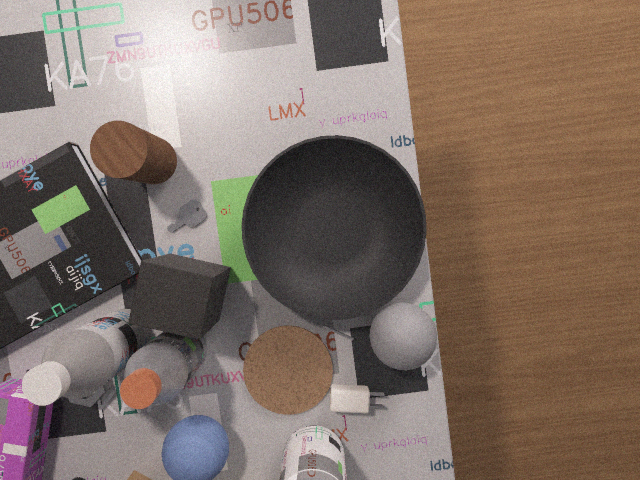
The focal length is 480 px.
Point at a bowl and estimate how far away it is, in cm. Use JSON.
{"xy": [334, 227], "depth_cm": 51.1}
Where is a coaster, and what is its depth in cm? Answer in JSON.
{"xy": [288, 370], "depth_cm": 51.9}
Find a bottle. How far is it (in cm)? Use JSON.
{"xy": [85, 359], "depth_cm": 39.6}
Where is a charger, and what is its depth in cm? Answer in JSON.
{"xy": [352, 398], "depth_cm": 50.3}
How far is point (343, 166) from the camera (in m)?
0.498
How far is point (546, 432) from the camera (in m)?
1.188
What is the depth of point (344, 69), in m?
0.506
